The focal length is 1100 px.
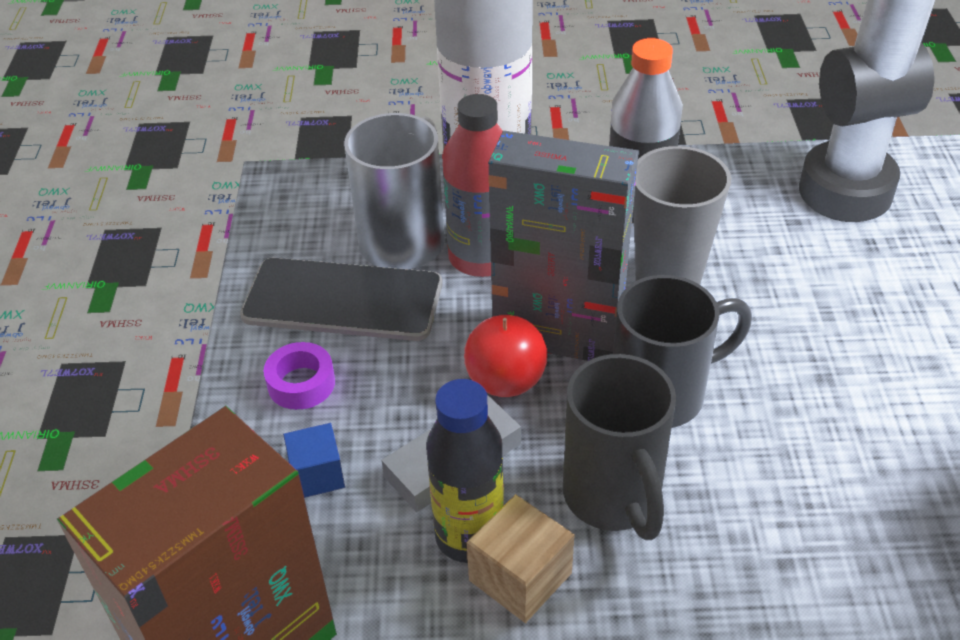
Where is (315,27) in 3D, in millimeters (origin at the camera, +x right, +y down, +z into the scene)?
(-441, -784, 2947)

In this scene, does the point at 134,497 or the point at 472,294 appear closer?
the point at 134,497

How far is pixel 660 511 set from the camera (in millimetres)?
658

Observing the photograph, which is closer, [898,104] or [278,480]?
[278,480]

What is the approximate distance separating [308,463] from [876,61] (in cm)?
52.2

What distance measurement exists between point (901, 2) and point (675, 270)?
0.829ft

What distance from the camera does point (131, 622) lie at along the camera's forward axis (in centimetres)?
54.3

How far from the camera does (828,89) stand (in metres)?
0.890

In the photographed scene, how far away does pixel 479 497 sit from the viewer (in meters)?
0.665

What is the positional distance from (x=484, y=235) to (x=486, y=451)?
26.8 centimetres

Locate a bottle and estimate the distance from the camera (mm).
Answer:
[463, 466], 644 mm

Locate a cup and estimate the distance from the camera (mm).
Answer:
[677, 226], 801 mm

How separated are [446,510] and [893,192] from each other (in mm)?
500

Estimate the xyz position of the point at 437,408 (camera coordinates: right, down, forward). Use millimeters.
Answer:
(-24, 51, 629)

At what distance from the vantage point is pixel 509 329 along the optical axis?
30.84 inches

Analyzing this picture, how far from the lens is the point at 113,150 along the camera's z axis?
2.585 m

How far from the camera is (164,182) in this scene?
249.6cm

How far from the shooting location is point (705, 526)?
0.729 m
